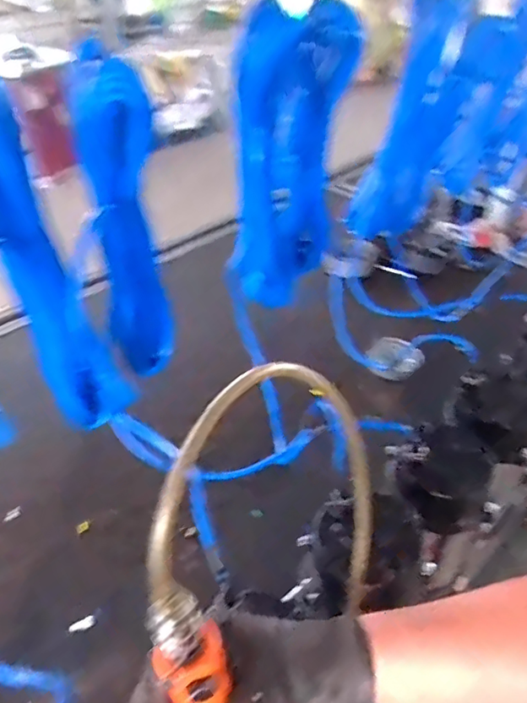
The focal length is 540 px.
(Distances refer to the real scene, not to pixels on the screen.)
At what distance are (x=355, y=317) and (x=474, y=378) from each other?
0.406m

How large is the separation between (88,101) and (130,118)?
0.121ft

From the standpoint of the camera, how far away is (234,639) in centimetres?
37.8

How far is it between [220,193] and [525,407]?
57.2 cm

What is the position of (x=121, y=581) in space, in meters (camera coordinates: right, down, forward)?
(-0.207, 0.334, 0.782)

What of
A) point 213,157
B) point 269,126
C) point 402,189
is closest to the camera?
point 269,126

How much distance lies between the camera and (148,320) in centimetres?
61.8

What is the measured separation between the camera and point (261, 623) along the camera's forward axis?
1.294 feet

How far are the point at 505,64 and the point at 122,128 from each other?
0.793 meters

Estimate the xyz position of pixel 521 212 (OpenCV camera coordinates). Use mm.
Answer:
(651, -351, 1359)

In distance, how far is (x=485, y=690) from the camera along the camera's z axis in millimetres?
361

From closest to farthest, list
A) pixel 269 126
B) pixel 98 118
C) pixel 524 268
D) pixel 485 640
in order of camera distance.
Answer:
pixel 485 640, pixel 98 118, pixel 269 126, pixel 524 268

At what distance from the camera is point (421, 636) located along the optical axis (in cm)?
38.1

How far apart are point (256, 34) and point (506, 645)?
0.578 metres

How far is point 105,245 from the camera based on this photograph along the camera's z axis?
1.787ft

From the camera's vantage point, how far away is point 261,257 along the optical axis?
70.6 centimetres

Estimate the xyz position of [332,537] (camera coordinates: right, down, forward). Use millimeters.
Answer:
(72, 196, 565)

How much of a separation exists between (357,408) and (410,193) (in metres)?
0.419

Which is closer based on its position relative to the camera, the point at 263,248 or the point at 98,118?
the point at 98,118

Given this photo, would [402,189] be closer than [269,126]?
No

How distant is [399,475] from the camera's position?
661 mm

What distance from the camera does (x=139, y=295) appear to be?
601 mm

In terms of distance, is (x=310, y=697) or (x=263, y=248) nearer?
(x=310, y=697)
